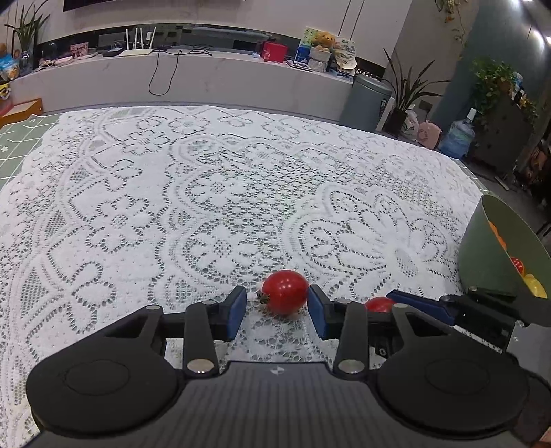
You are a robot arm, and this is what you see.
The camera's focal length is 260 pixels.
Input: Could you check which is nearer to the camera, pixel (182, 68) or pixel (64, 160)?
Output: pixel (64, 160)
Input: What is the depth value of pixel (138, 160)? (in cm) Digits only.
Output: 25.5
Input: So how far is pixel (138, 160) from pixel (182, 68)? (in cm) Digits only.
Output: 133.9
